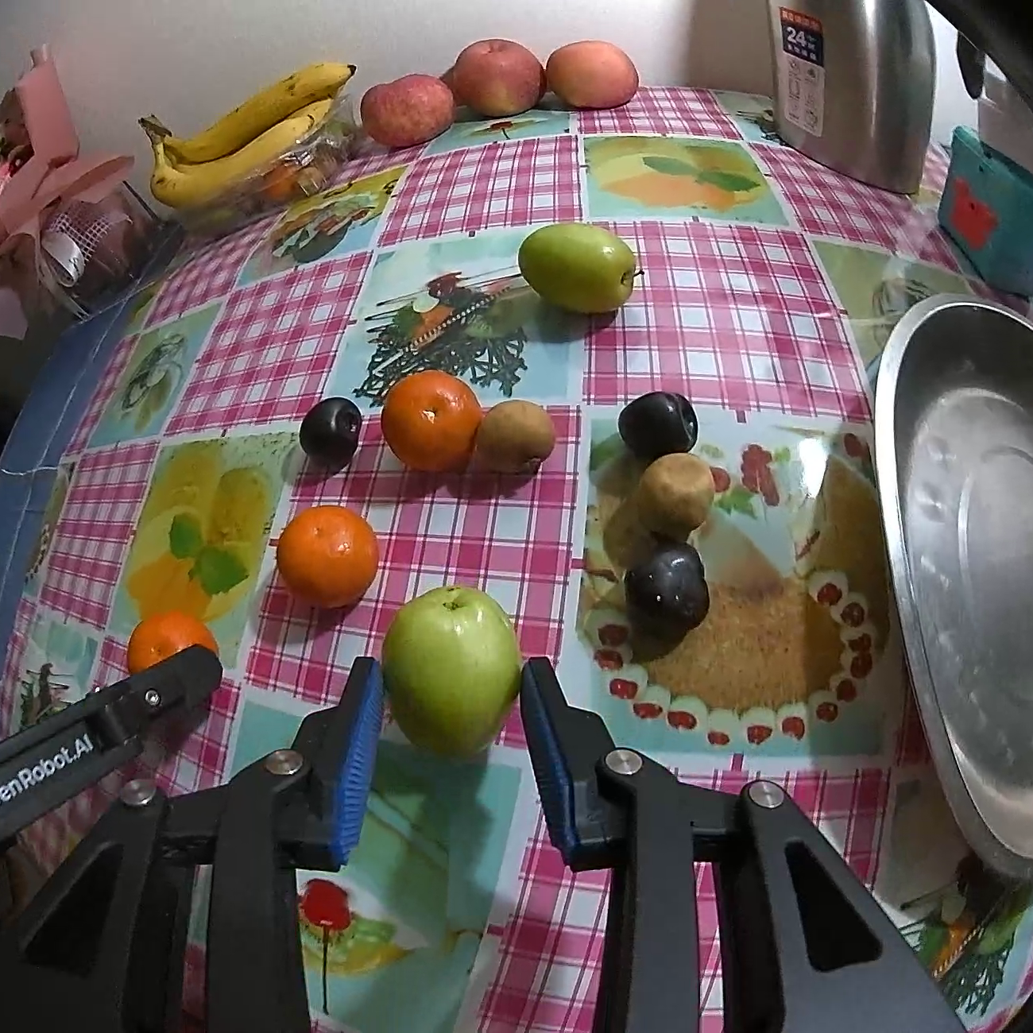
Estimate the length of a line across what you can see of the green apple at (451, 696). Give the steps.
Physical size ≈ 4.4 cm
Opposite edges: (451, 586), (451, 756)
Apparent size = 756 - 586 = 170 px
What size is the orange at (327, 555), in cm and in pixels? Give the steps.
Physical size ≈ 3.4 cm
Opposite edges: (327, 505), (327, 607)
Apparent size = 607 - 505 = 102 px
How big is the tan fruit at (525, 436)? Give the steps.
Physical size ≈ 2.6 cm
Opposite edges: (477, 434), (554, 438)
Apparent size = sqrt((554 - 477)^2 + (438 - 434)^2) = 77 px
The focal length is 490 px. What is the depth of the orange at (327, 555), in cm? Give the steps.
Distance from the camera = focal length * physical size / apparent size = 490 * 3.4 / 102 = 16.3 cm
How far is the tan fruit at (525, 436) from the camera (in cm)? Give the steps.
Distance from the camera = focal length * physical size / apparent size = 490 * 2.6 / 77 = 16.5 cm
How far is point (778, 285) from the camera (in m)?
0.16
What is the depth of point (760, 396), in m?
0.15
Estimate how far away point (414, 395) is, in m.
0.16
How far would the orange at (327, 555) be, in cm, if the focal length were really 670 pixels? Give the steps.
Distance from the camera = focal length * physical size / apparent size = 670 * 3.4 / 102 = 22.3 cm
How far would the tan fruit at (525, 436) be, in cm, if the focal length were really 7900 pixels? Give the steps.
Distance from the camera = focal length * physical size / apparent size = 7900 * 2.6 / 77 = 266.8 cm
